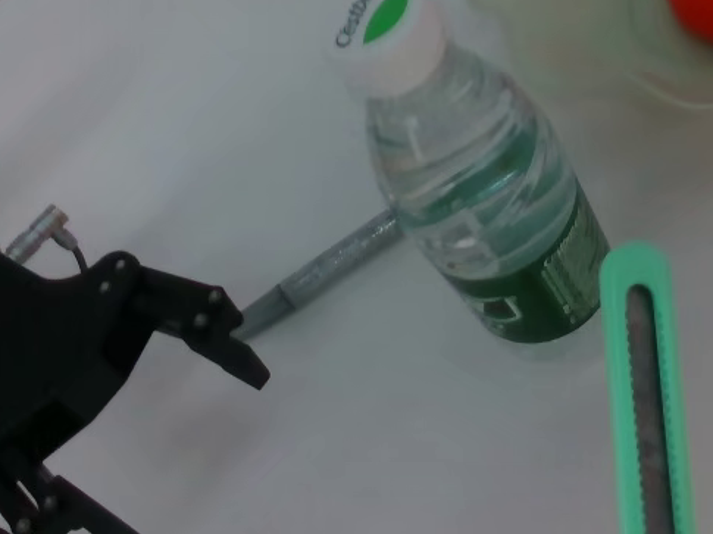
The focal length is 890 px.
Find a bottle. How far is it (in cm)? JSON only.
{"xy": [481, 193], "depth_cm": 26.9}
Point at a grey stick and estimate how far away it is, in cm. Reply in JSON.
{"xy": [327, 269], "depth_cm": 42.0}
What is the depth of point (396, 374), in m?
0.388
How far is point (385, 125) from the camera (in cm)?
25.5
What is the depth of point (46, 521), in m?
0.280
